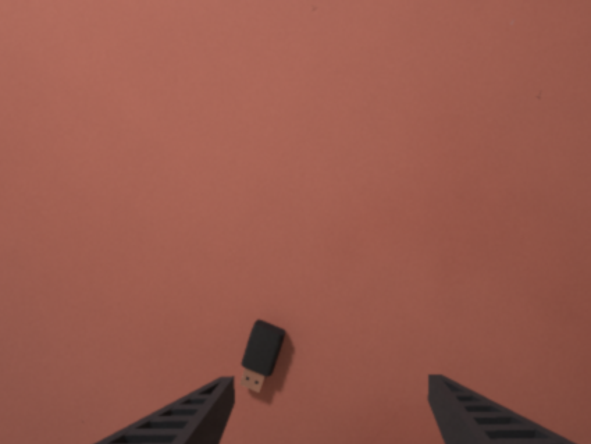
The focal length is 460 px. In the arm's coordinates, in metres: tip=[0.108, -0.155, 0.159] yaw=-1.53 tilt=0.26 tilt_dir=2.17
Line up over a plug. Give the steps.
Plug: pixel (260, 354)
Going straight down, the gripper lands at: (362, 313)
Gap right in the image: about -0.052 m
Gap up in the image: about -0.024 m
Image right, in the arm's axes = (cos(yaw), sin(yaw)) = (cos(-1.53), sin(-1.53)) = (0.041, -0.999)
Image up, in the arm's axes = (-sin(yaw), cos(yaw)) = (0.999, 0.041)
Move = gap right * image right + gap up * image up = -0.052 * (0.041, -0.999) + (-0.024) * (0.999, 0.041) = (-0.026, 0.051) m
Goal = tip + move = (0.108, -0.155) + (-0.026, 0.051) = (0.082, -0.104) m
Distance to move = sqrt((-0.026)^2 + 0.051^2) = 0.057 m
Lined up already (within 0.02 m)? 0.057 >= 0.02, so no
